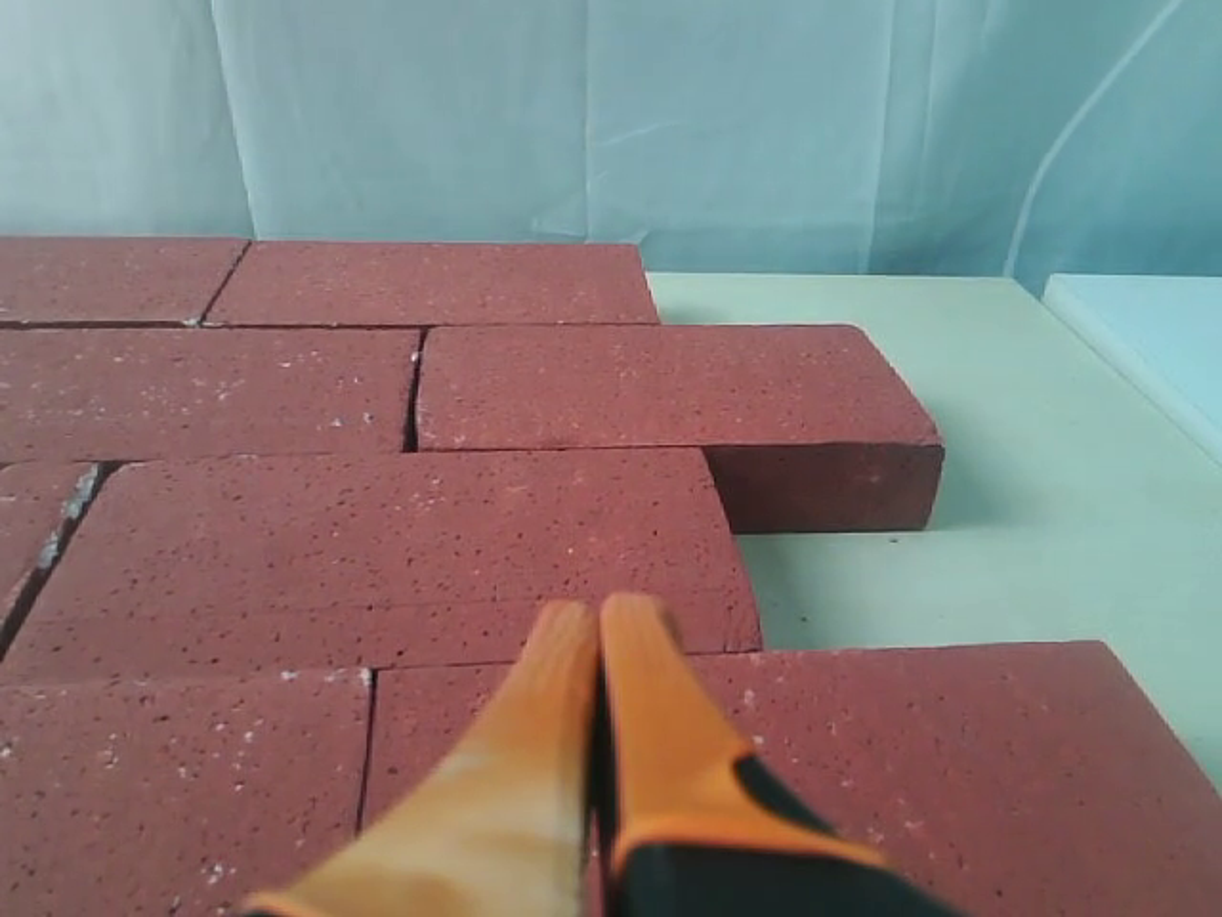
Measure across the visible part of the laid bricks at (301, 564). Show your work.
Real span ~ 23.7 cm
Endpoints: (53, 575), (734, 545)
Apparent span = sqrt((734 - 53)**2 + (575 - 545)**2) = 682 px
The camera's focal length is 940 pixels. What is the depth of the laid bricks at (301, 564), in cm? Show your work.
Distance from the camera = focal length * real span / apparent span = 940 * 23.7 / 682 = 32.7 cm
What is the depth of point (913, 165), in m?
0.693
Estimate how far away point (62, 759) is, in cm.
25.9
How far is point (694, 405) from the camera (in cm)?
43.7
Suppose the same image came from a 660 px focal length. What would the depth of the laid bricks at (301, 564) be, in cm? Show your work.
Distance from the camera = focal length * real span / apparent span = 660 * 23.7 / 682 = 22.9 cm
